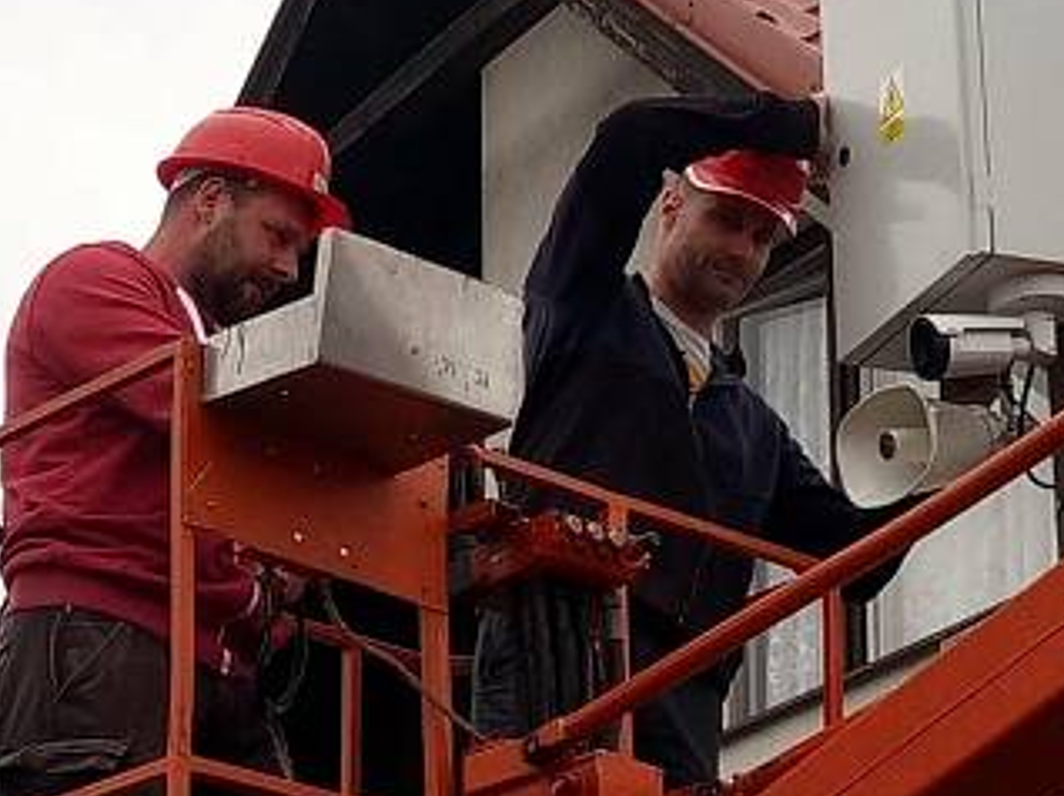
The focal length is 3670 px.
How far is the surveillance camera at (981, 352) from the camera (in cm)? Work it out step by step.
Opposite edges: (908, 348), (1054, 348)
True size ≈ 22.5 cm
Size in the image = 1054 - 908 = 146 px
Depth = focal length × true size / size in the image = 3670 × 22.5 / 146 = 565.6 cm
